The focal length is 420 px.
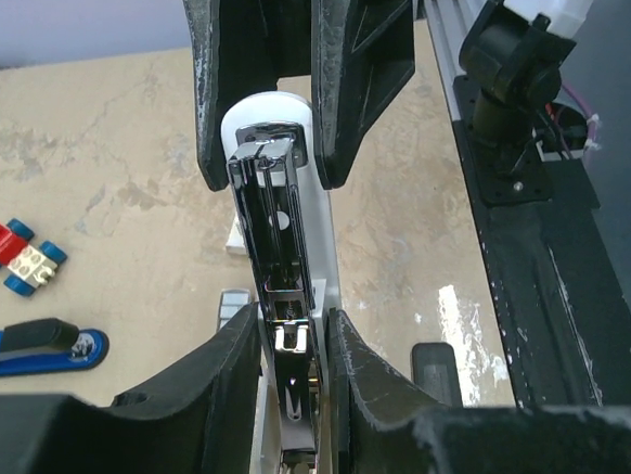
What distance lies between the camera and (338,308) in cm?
14.9

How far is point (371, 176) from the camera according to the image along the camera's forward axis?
0.490 metres

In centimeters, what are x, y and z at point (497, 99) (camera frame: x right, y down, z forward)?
(18.1, -13.7, 42.2)

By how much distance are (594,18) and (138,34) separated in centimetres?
67.2

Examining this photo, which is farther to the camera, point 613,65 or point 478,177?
point 613,65

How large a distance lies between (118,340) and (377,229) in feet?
0.945

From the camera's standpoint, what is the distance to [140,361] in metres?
0.405

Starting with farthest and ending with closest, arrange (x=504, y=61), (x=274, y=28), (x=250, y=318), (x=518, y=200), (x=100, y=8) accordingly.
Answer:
(x=100, y=8) → (x=518, y=200) → (x=504, y=61) → (x=274, y=28) → (x=250, y=318)

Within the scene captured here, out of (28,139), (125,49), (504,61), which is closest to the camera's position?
(504,61)

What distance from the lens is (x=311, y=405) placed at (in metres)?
0.131

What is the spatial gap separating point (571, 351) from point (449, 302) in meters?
0.109

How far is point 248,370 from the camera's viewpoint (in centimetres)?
10.8

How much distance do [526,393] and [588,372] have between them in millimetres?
54

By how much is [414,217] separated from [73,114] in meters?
0.509

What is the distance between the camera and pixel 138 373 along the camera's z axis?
1.311 ft

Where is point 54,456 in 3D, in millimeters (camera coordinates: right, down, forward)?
(-21, 18, 33)

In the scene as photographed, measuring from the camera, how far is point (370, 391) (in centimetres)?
7.8

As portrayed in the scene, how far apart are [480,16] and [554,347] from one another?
0.302m

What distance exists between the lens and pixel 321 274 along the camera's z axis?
0.135 metres

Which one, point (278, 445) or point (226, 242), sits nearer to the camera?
point (278, 445)

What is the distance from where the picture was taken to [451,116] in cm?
52.4

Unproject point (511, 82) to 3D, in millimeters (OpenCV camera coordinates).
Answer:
(173, -136, 373)

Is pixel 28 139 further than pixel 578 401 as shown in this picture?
Yes
